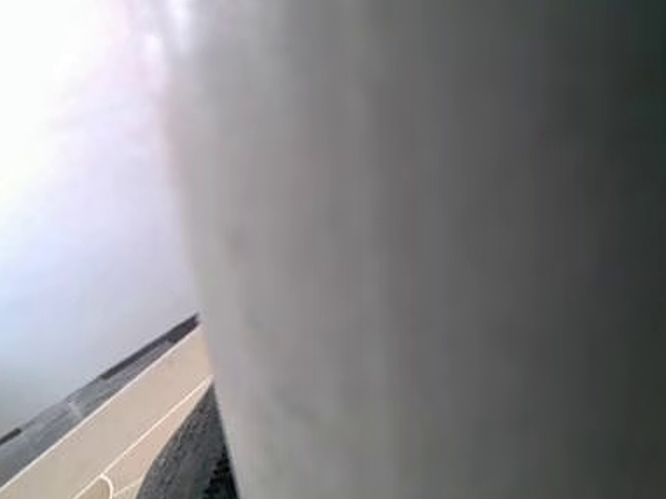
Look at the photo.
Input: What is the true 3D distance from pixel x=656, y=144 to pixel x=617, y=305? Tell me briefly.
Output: Around 0.4 inches.
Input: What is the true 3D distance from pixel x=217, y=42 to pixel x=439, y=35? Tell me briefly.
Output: Around 0.6 inches.
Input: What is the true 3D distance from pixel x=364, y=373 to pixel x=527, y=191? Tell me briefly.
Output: Around 0.8 inches.
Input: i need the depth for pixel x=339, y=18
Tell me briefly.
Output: About 1.7 inches.
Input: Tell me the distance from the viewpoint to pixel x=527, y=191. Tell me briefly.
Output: It's roughly 1.7 inches from the lens.
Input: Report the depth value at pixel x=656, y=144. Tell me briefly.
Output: About 1.6 inches.
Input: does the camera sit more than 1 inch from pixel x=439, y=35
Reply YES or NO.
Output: YES
